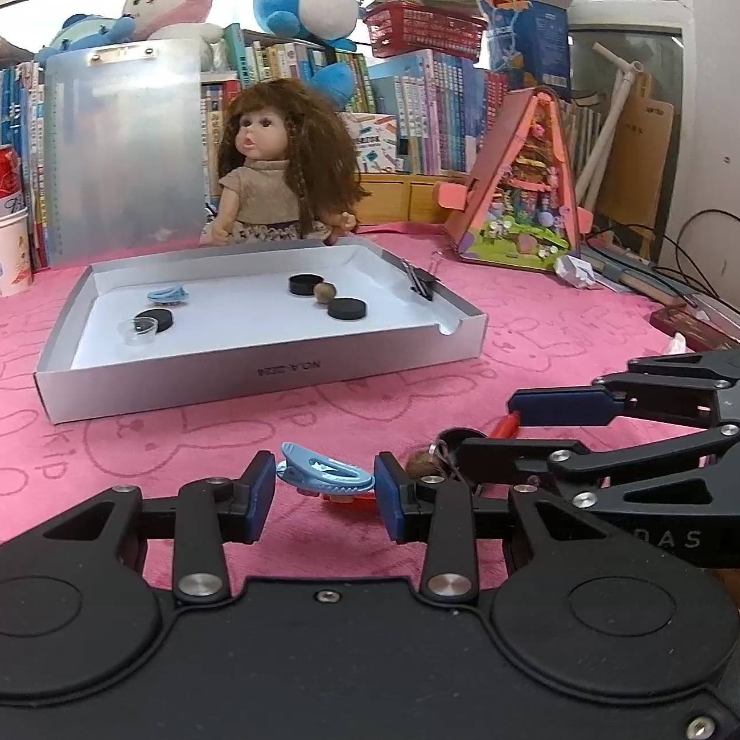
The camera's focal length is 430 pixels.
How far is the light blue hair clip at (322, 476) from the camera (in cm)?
16.1
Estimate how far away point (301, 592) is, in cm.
5.8
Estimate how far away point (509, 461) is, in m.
0.15
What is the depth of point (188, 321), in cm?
33.9
